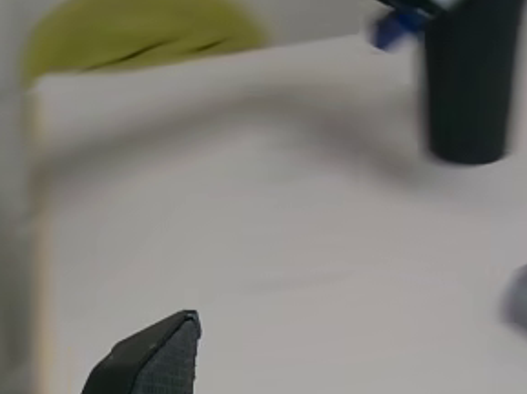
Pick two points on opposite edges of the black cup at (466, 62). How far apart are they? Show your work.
Real size ≈ 5.8 cm
Edges: (424, 56), (514, 69)
Apparent size = √((514 - 424)² + (69 - 56)²) = 91 px
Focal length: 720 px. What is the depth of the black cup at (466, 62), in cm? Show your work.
Depth = focal length · real size / apparent size = 720 · 5.8 / 91 = 45.9 cm
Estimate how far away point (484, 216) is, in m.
0.424
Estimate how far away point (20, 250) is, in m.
1.232
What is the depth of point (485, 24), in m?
0.435
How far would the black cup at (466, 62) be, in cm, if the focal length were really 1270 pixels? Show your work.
Depth = focal length · real size / apparent size = 1270 · 5.8 / 91 = 80.9 cm
